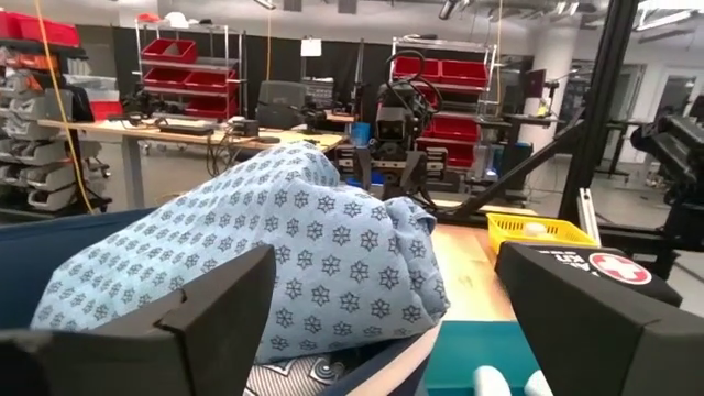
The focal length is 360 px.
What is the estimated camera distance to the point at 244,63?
15.119 feet

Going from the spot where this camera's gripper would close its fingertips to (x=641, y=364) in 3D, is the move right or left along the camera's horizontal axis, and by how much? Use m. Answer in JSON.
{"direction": "right", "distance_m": 0.039}

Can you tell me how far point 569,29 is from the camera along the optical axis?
408.8 centimetres

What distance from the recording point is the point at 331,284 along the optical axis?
0.563 ft

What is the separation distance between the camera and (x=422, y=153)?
568 mm

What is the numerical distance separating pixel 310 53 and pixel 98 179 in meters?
2.681

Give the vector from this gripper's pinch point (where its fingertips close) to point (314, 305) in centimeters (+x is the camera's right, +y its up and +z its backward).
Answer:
(-3.0, -3.1, -6.3)

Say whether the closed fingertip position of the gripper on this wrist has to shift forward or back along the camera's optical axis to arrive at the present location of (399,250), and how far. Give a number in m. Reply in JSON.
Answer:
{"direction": "forward", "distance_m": 0.063}

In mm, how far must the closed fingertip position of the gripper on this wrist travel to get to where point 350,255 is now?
64

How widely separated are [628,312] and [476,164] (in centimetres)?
406.6

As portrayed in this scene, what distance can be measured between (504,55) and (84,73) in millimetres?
4162

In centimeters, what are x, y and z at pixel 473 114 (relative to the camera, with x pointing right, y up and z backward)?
(127.6, 93.0, -382.6)

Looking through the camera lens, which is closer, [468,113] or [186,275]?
[186,275]

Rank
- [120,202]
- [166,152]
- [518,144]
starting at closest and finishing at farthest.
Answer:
[120,202], [518,144], [166,152]

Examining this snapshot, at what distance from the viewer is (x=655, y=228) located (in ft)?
2.481

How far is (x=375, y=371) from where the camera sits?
0.165 m

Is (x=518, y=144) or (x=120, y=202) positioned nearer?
(x=120, y=202)

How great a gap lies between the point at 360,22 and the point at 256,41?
1.335m

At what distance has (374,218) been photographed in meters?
0.176

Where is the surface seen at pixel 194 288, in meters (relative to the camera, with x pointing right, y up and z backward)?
(-0.034, -0.018, -0.075)

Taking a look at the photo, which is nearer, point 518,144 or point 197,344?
point 197,344

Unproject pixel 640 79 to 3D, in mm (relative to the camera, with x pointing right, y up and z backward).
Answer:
(3438, 1463, -4241)

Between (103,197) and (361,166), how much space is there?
10.164ft

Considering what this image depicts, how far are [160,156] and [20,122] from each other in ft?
6.282

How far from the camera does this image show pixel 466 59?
4.049 meters

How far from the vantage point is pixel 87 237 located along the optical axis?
27.5 cm

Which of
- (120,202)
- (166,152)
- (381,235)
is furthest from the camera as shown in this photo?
(166,152)
